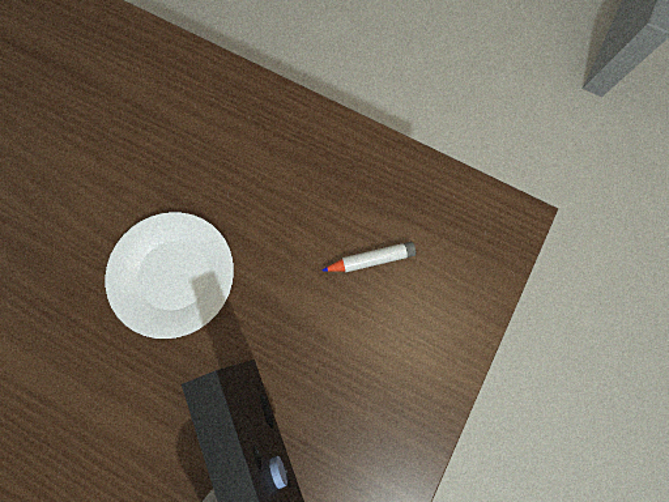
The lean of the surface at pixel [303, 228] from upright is 90 deg.
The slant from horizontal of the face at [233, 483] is 0 deg.
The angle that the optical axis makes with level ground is 78 deg.
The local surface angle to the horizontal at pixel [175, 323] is 18 deg.
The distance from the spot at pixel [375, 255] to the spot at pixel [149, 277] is 11.2 in.
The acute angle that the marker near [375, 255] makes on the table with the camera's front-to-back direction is 75 deg.
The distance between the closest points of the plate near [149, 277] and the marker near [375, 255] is 4.3 in.
